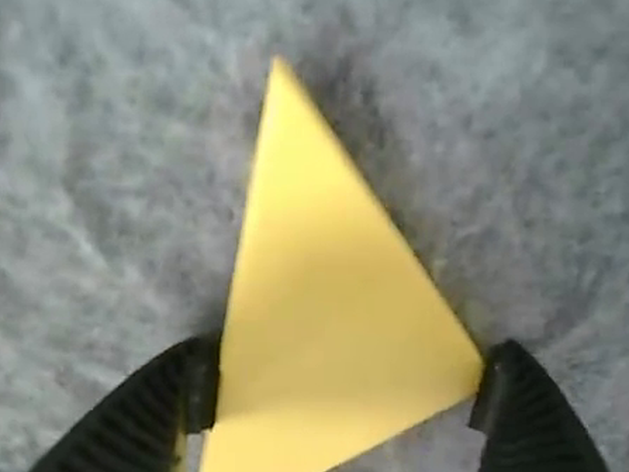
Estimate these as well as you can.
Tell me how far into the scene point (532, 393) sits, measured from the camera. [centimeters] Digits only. 10.3
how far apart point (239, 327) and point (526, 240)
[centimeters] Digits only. 5.1
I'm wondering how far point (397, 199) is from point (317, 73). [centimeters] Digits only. 2.4
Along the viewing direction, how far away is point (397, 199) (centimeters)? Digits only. 10.6
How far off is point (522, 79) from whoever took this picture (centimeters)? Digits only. 9.7
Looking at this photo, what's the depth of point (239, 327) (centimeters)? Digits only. 10.8
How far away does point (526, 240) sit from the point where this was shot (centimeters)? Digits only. 10.9
